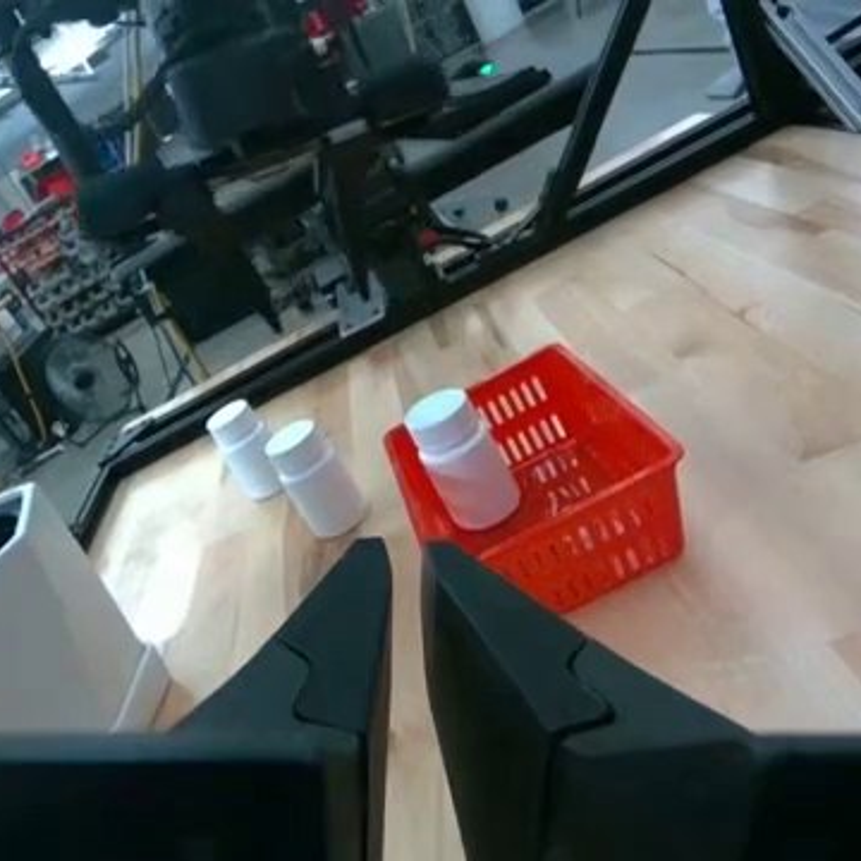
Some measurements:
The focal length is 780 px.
(1) Is the bottle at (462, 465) more than 100 millimetres in width? Answer yes or no.
Solution: no
(2) Tell me whether the red basket at (591, 534) is left or right of the round cap at (441, 422) in the image.
Solution: right
(3) How should the round cap at (441, 422) be displaced, using the camera's left/right, up/down and forward/back directions, so that it sits where the bottle at (462, 465) is?
Solution: right 11 millimetres; down 22 millimetres; forward 0 millimetres
